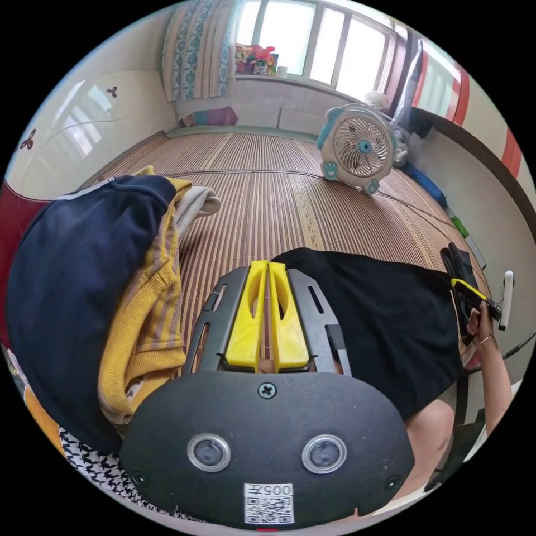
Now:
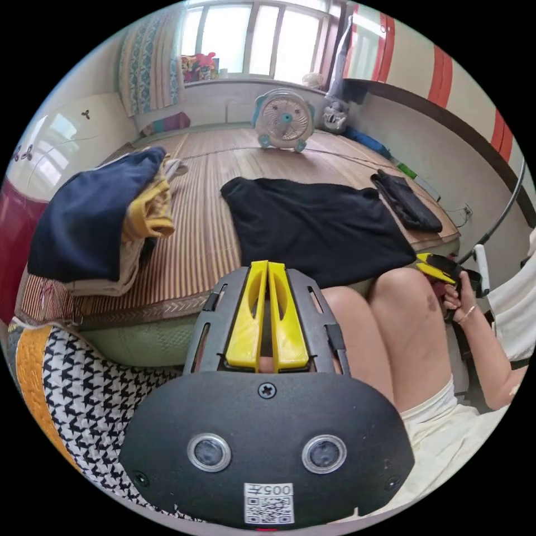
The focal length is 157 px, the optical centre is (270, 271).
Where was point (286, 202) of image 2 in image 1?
[360, 310]
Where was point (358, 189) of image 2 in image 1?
[430, 273]
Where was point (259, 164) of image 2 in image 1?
[325, 212]
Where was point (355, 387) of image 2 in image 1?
on the gripper
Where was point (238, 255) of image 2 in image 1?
hidden
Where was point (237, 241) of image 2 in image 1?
hidden
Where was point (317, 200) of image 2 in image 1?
[394, 303]
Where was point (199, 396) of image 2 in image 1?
on the gripper
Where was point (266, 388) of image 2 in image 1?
on the gripper
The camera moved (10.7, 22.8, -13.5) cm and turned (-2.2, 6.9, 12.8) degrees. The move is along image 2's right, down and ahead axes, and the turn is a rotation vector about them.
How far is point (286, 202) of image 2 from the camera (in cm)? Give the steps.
In image 1: (360, 310)
Lens distortion: too large to triangulate
Depth ≈ 42.9 cm
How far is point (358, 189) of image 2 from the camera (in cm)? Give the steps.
In image 1: (430, 273)
Lens distortion: too large to triangulate
Depth ≈ 56.4 cm
